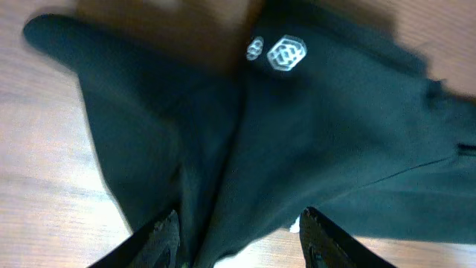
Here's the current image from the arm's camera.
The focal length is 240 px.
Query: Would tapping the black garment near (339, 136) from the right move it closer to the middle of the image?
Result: yes
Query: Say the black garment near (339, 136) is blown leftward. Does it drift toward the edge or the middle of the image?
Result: the middle
